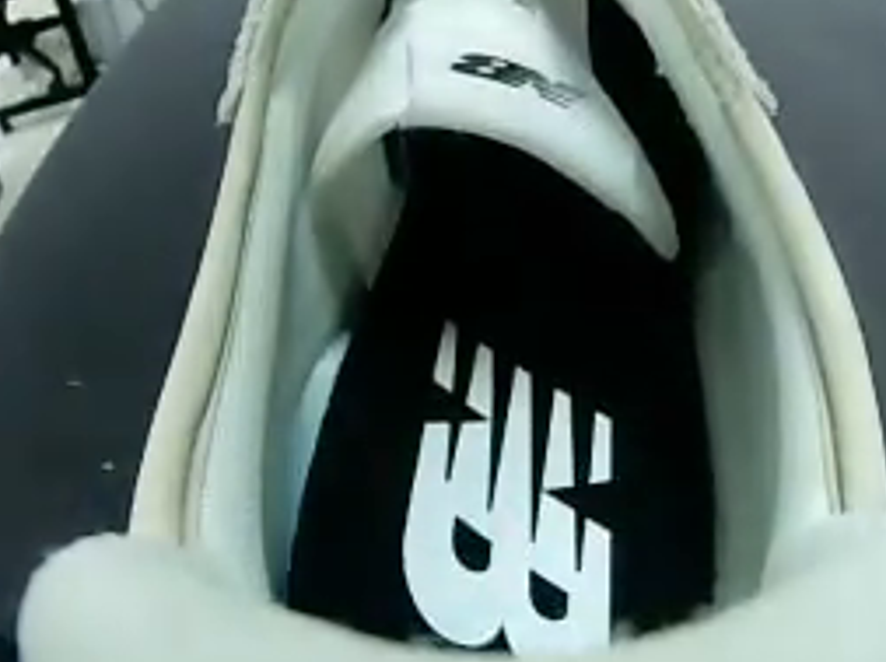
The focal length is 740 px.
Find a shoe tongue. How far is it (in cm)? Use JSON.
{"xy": [478, 64], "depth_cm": 11.0}
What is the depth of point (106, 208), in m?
0.215
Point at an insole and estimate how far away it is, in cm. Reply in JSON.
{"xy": [509, 495], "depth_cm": 10.4}
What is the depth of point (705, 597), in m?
0.094
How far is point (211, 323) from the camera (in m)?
0.078
